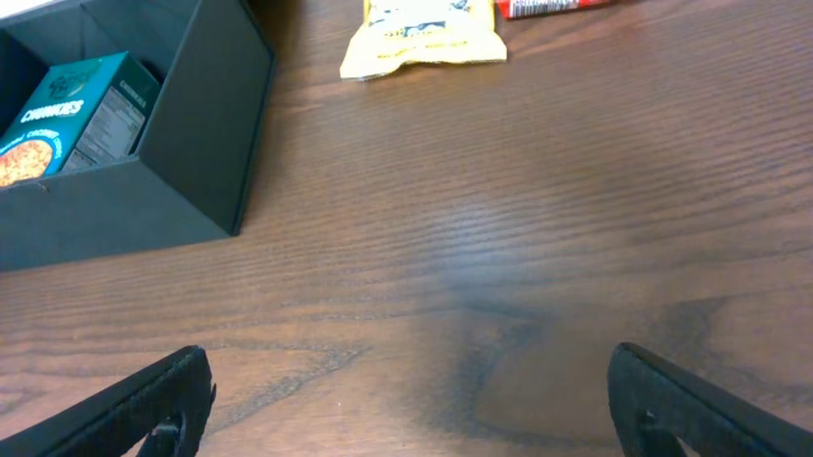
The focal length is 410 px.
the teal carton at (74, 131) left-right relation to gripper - left
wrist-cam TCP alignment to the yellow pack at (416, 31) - right 7 mm, up 76 mm
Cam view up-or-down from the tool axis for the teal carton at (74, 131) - up
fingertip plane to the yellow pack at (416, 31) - 234 mm
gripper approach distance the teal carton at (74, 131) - 210 mm
